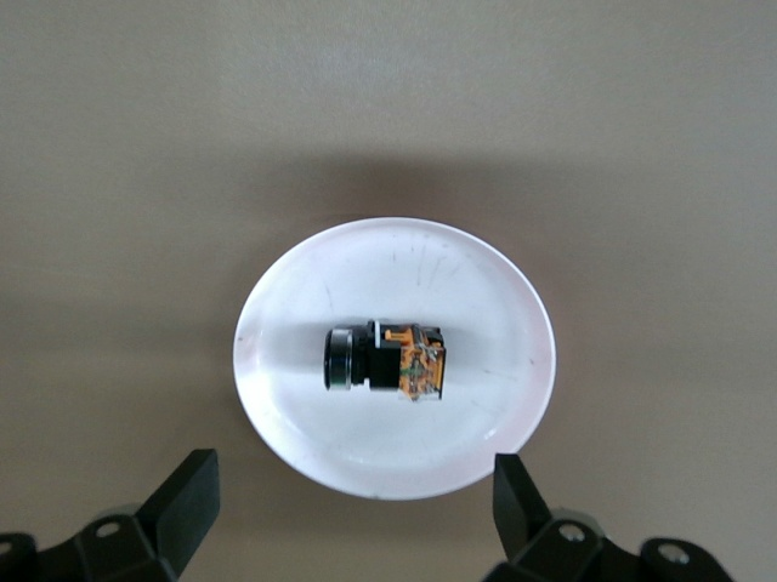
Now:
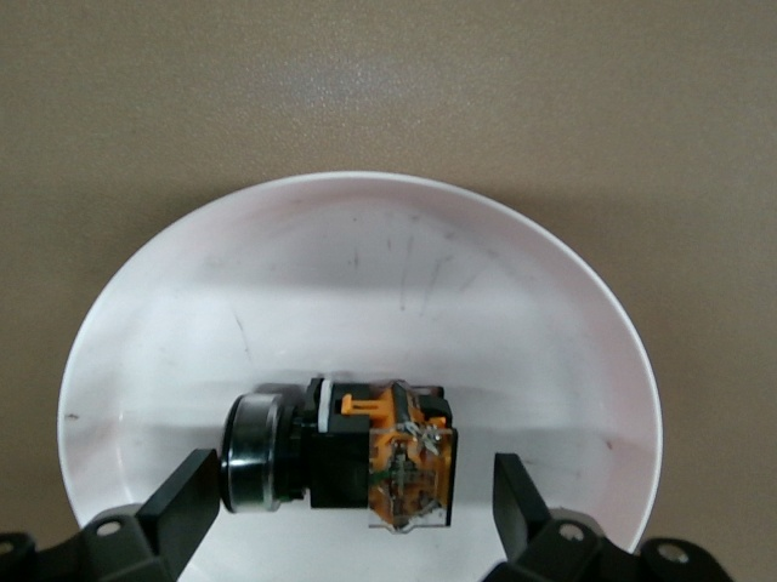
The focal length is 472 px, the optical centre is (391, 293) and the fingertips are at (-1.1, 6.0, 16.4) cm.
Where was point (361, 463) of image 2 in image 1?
[396, 364]
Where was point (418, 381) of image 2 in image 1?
[425, 323]
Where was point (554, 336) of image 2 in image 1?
[502, 301]
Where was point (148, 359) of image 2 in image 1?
[276, 309]
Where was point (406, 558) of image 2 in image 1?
[417, 420]
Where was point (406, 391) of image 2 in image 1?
[418, 329]
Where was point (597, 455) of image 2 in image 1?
[525, 368]
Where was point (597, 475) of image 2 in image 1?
[525, 379]
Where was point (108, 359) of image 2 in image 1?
[258, 309]
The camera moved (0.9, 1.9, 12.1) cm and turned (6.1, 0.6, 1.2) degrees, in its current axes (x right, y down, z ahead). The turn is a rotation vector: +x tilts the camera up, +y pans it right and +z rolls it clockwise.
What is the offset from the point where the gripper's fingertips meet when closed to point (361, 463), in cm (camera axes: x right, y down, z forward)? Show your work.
Match in image 1: (396, 364)
Lens distortion: small
Without the rotation = (396, 364) rotated by (-6.1, -0.6, -1.2) degrees = (393, 416)
Parallax in y = 416 − 463 = -47 px
Pixels from centre = 416 − 293 = 123 px
Depth = (focal length × move down − pixels from centre × move ahead) / parallax = (472 × 1.9 − 123 × 12.1) / (-47) = (896.8 − 1488.3) / (-47) = -591.5 / (-47) = 12.6 cm
Right of the camera = (x − centre x) × depth / focal length = (361 − 391) × 12.6 / 472 = -0.8 cm
Down from the camera = (y − centre y) × depth / focal length = (463 − 293) × 12.6 / 472 = 4.5 cm
Offset = (right, down, depth) − fingertips = (-0.8, 4.5, 12.6) − (-1.1, 6.0, 16.4) = (0.3, -1.5, -3.8) cm
Between the fingers? no
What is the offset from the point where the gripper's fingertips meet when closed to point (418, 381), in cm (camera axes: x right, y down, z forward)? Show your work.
Match in image 1: (425, 323)
Lens distortion: small
Without the rotation = (425, 323) rotated by (-6.1, -0.6, -1.2) degrees = (422, 373)
Parallax in y = 373 − 381 = -8 px, too small to triangulate
Estimated depth ≈ 15.8 cm
Right of the camera = (x − centre x) × depth / focal length = (418 − 391) × 15.8 / 472 = 0.9 cm
Down from the camera = (y − centre y) × depth / focal length = (381 − 293) × 15.8 / 472 = 2.9 cm
Offset = (right, down, depth) − fingertips = (0.9, 2.9, 15.8) − (-1.1, 6.0, 16.4) = (2.0, -3.1, -0.6) cm
Between the fingers? no
